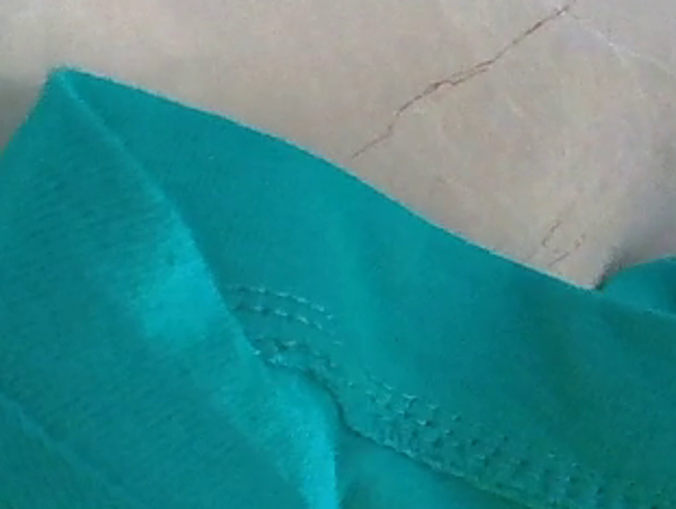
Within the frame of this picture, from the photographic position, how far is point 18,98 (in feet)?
0.237

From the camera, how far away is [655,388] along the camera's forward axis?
0.102 m

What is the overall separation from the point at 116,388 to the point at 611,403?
0.206 feet

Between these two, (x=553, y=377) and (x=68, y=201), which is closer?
(x=68, y=201)

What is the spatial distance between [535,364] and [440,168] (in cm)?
2.9

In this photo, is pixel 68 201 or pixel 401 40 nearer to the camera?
pixel 68 201

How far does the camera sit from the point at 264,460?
0.219ft

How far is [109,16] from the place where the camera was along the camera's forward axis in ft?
0.254

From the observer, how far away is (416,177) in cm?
11.2

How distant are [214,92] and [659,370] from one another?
6.0 centimetres

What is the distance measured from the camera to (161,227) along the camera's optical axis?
66mm

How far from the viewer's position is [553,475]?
98mm

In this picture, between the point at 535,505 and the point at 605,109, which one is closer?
the point at 535,505

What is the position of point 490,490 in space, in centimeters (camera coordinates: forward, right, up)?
(9.6, 1.7, -2.6)

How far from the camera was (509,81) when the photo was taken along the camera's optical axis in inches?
4.84

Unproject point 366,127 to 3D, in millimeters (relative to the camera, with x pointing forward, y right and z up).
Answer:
(104, 3, 15)

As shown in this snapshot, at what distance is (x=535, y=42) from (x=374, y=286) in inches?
2.10

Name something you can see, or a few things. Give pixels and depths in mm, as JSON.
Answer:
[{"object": "teal t-shirt", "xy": [192, 410], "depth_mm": 63}]
